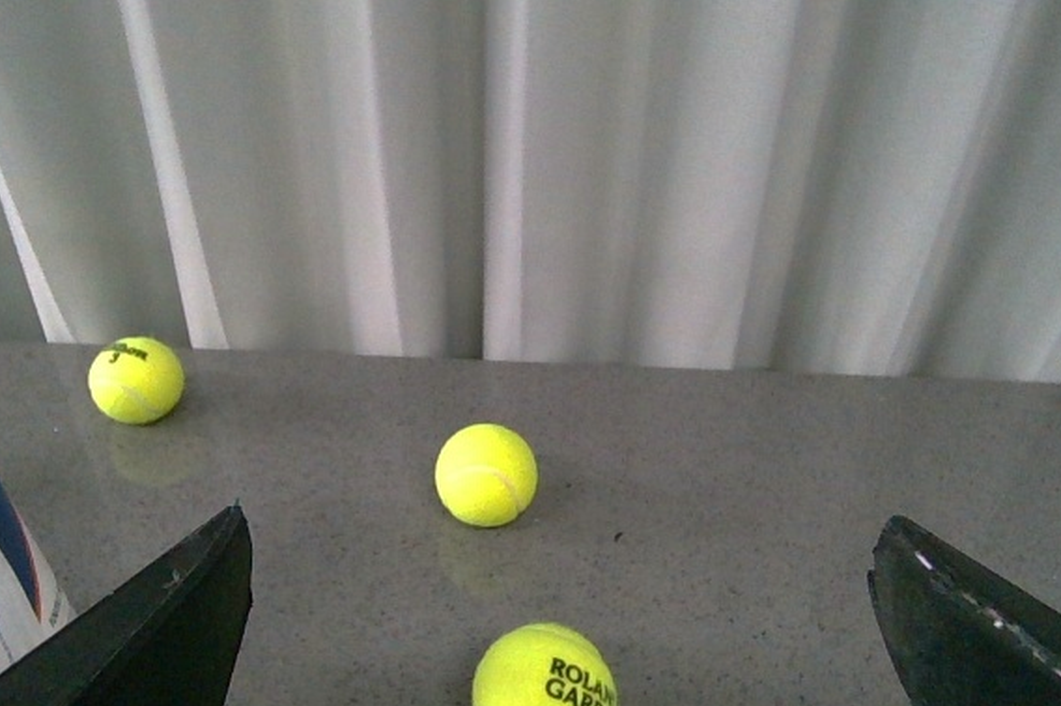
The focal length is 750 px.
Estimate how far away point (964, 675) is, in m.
0.081
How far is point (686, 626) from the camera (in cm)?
43.2
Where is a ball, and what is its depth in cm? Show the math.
Location: (544, 691)
Endpoints: (473, 703), (617, 703)
Apparent size = 617 - 473 = 144 px
True size ~ 6.6 cm
Distance from the camera = focal length * true size / apparent size = 750 * 6.6 / 144 = 34.4 cm
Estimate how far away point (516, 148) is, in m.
0.587
